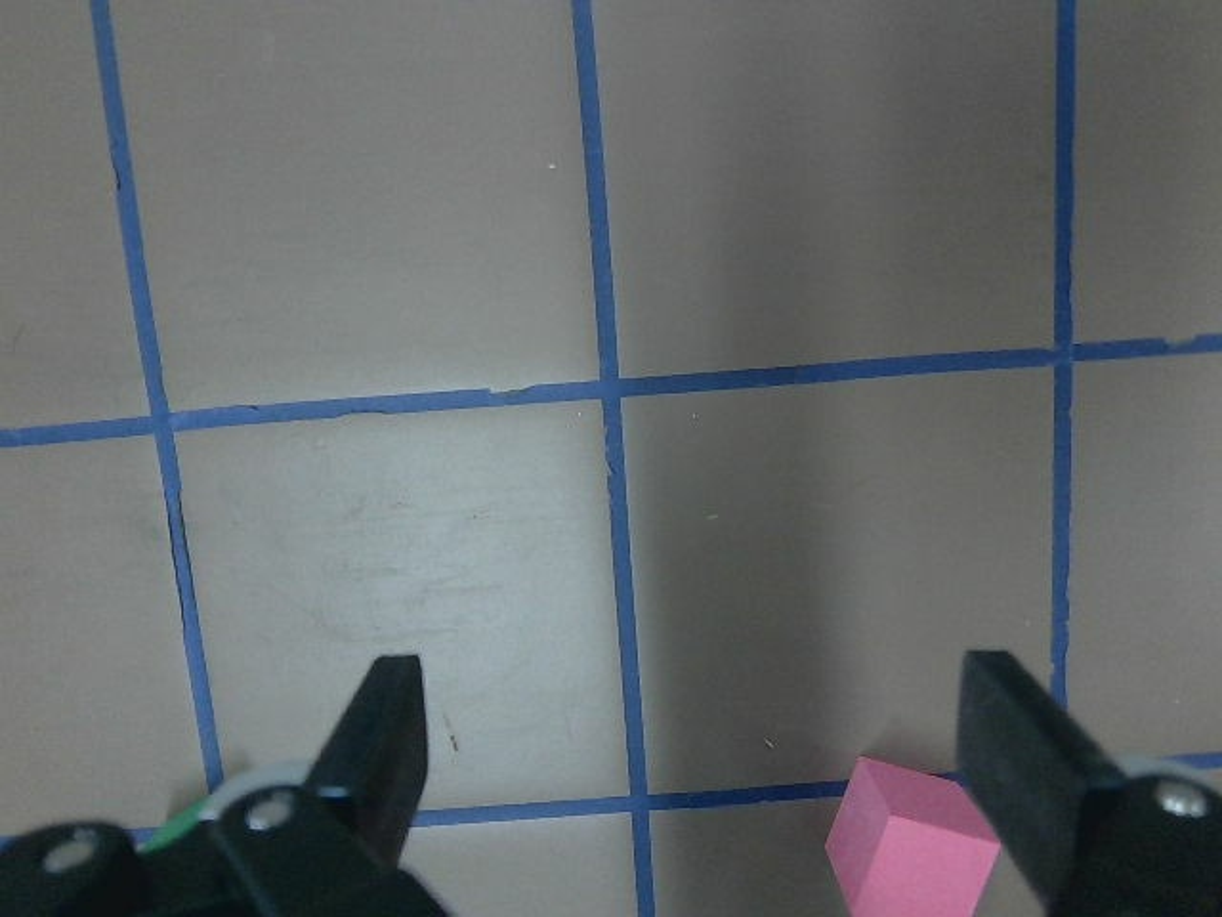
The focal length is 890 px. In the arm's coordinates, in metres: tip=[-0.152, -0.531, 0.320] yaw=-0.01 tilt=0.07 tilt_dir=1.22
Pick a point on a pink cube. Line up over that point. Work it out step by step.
Pink cube: pixel (913, 851)
Spot straight below the gripper: (647, 446)
Gap right in the image: about 0.129 m
Gap up in the image: about -0.200 m
Image right, in the arm's axes = (cos(yaw), sin(yaw)) = (cos(-0.01), sin(-0.01)) = (1.000, -0.010)
Image up, in the arm's axes = (-sin(yaw), cos(yaw)) = (0.010, 1.000)
Move = gap right * image right + gap up * image up = 0.129 * (1.000, -0.010) + (-0.200) * (0.010, 1.000) = (0.127, -0.201) m
Goal = tip + move = (-0.152, -0.531) + (0.127, -0.201) = (-0.025, -0.732) m
Distance to move = sqrt(0.127^2 + (-0.201)^2) = 0.238 m
Lined up already (within 0.02 m)? 0.238 >= 0.02, so no
